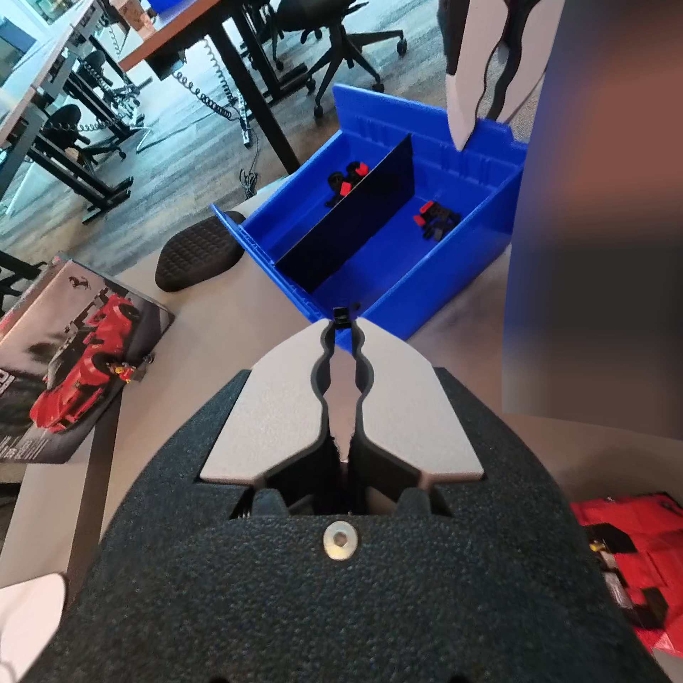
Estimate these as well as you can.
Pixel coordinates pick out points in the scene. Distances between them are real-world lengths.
Prompt: How distant is the spot at column 516, row 122 from the spot at column 349, row 166?
Response: About 133 cm

Prompt: From the camera's point of view, is the spot at column 349, row 166 or the spot at column 44, row 95 farther away?
Response: The spot at column 44, row 95

Prompt: how far between the spot at column 74, row 409 and the spot at column 301, row 154
Response: About 186 cm

Prompt: The spot at column 74, row 409 — depth?
Response: About 39 cm

Prompt: the spot at column 301, row 154 or the spot at column 516, row 122 nearer to camera
Response: The spot at column 516, row 122

Prompt: Please verify whether the lens is less than 10 cm from the spot at column 477, row 519. Answer yes or no.
Response: Yes

Prompt: need distance the spot at column 44, row 95 to the spot at column 395, row 28
Response: About 257 cm

Prompt: Find the depth of the spot at column 395, row 28.
Response: About 194 cm

